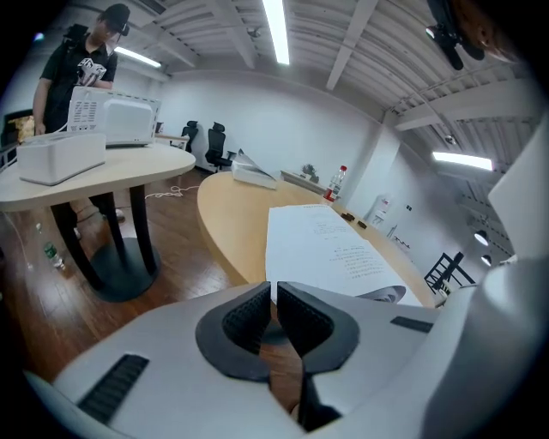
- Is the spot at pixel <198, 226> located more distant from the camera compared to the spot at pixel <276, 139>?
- No
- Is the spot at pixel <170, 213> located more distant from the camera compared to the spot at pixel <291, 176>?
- No
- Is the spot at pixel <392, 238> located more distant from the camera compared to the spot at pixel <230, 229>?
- Yes
